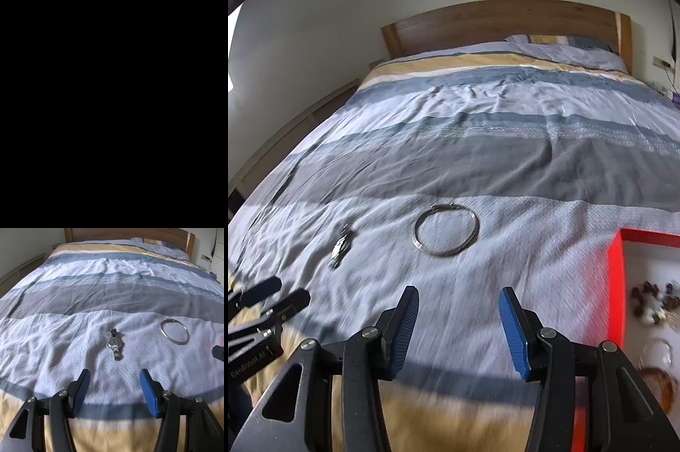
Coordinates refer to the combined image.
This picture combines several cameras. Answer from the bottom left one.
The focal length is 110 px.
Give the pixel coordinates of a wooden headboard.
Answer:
(126, 230)

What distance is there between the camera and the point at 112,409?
0.13 m

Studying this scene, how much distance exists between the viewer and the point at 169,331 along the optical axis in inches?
8.19

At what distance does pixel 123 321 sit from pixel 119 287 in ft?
0.49

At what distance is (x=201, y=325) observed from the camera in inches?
8.72

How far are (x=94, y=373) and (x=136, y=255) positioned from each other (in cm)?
94.7

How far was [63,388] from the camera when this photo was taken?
0.14 metres

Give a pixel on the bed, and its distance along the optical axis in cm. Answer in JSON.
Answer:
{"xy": [98, 295], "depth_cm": 28.7}

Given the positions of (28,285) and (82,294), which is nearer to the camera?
(82,294)

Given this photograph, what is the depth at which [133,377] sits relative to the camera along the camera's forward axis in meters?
0.15

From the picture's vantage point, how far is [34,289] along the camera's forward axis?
1.169ft

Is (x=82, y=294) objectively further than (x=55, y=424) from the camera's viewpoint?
Yes

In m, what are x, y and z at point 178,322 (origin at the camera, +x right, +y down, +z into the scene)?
(0.151, -0.040, 0.224)

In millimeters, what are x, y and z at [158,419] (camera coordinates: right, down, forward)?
(62, 107, 114)

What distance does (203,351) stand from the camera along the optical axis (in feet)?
0.58

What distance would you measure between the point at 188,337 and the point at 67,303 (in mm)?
295

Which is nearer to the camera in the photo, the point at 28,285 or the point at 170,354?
the point at 170,354

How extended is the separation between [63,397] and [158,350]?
0.526 ft

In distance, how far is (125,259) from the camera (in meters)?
0.59

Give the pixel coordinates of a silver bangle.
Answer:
(174, 331)

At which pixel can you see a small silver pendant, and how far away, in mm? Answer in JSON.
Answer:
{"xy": [116, 344], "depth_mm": 188}
